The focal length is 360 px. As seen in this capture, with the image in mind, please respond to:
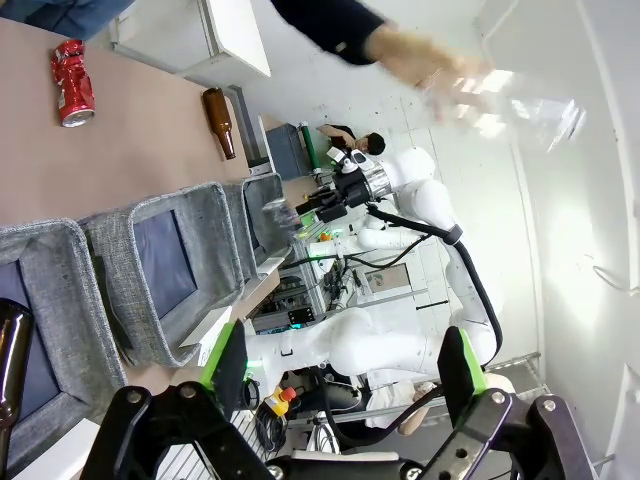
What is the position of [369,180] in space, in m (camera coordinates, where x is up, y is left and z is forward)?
(0.149, -0.113, 0.819)

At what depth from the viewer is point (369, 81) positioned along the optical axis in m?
2.896

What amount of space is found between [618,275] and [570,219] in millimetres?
634

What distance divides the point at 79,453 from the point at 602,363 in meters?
3.297

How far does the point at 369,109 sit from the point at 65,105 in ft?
9.481

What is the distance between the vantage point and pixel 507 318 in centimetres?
328.5

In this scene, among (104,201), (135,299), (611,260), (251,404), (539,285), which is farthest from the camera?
(539,285)

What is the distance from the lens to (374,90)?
2920 millimetres

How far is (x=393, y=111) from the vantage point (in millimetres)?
2963

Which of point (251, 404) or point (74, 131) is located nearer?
point (74, 131)

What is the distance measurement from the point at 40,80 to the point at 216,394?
522mm

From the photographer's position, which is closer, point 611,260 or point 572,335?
point 611,260

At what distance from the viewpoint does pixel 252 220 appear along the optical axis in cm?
98.8

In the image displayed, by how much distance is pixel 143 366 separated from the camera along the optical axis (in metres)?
0.481

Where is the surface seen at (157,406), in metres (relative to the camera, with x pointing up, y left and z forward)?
(-0.047, 0.048, 0.092)

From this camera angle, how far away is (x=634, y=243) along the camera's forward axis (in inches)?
67.50

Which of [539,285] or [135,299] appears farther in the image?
[539,285]

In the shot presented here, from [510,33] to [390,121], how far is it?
1.336 metres

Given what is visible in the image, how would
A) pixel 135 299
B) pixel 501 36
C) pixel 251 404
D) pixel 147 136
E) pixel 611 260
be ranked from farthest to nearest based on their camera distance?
1. pixel 501 36
2. pixel 611 260
3. pixel 251 404
4. pixel 147 136
5. pixel 135 299

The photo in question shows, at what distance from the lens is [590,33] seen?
1.517 meters

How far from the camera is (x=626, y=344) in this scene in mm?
1897

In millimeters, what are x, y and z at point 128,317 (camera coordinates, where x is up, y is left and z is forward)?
(-90, 239, 406)

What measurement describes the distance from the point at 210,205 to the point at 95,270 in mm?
284
